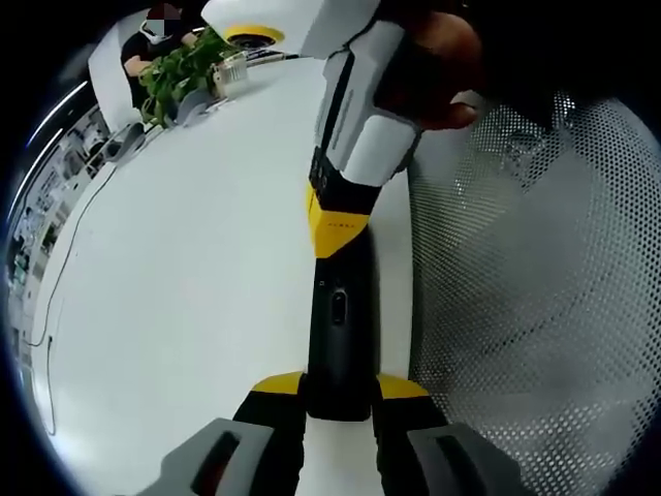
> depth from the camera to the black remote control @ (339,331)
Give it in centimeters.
12.0 cm
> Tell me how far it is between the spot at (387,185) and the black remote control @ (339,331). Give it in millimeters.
147 mm
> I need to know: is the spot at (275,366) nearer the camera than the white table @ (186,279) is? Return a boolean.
true
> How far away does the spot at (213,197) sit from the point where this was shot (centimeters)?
19.9 cm
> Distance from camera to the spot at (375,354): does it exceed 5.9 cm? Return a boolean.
true
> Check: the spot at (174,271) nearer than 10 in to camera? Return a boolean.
true
